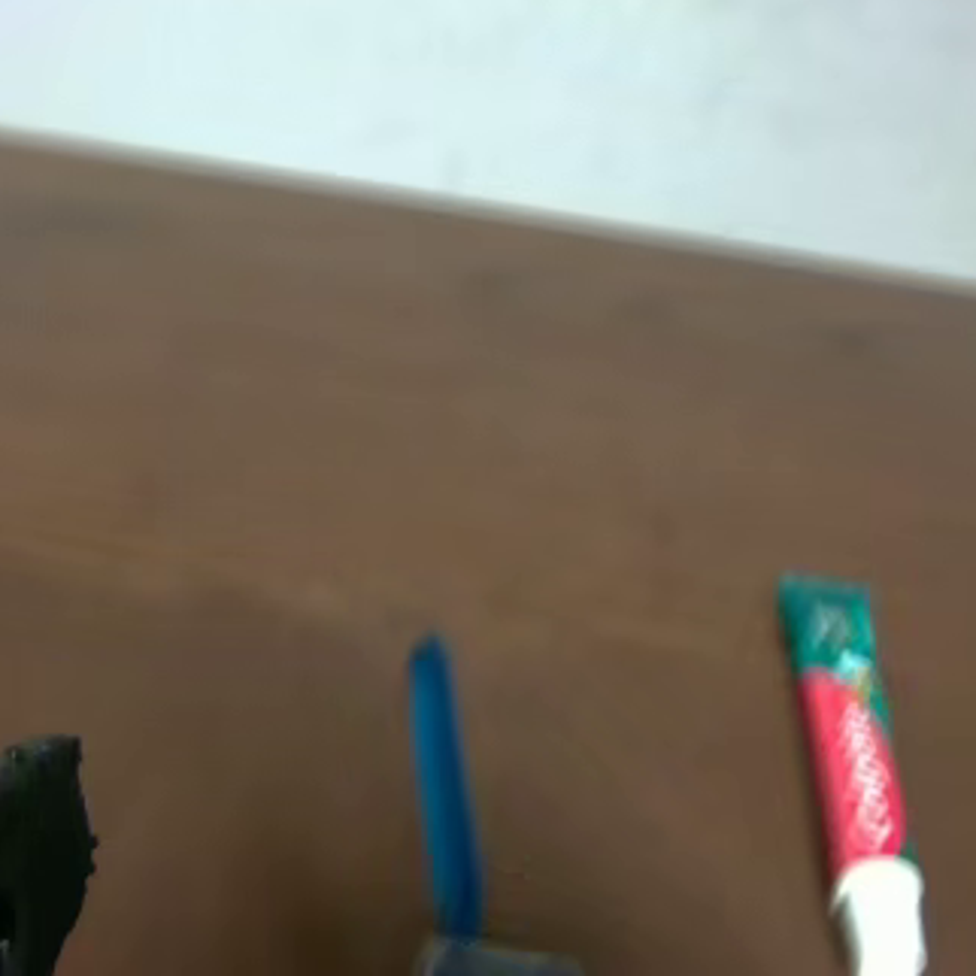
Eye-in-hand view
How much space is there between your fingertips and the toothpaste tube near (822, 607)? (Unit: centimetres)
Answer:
Approx. 26.7 centimetres.
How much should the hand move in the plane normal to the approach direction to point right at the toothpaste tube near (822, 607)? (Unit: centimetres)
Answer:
Right 9.9 centimetres; down 13.2 centimetres.
